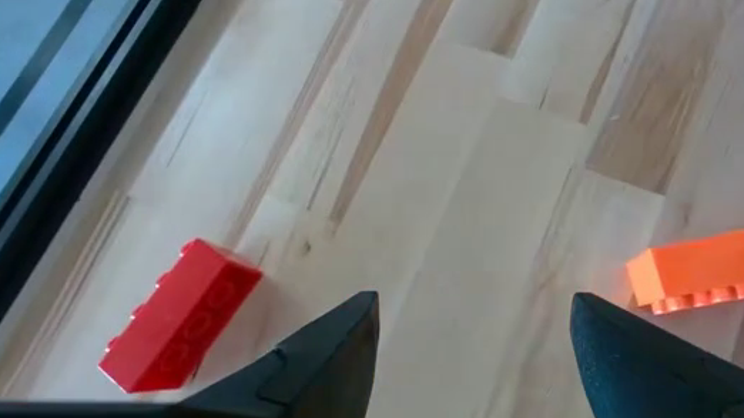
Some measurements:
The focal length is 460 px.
<question>Annotating this image, I draw a line starting at the orange block at pixel <743, 264> and ending at the gripper. Does it head left or right?</question>
<answer>left</answer>
<question>If the image is turned a quarter turn counterclockwise, does the red block at pixel <154, 357> end up higher or lower than the orange block at pixel <743, 264>?</question>
<answer>lower</answer>
<question>Which side of the frame should the arm head for if it wants to touch the red block at pixel <154, 357>: right or left?</question>
<answer>left</answer>
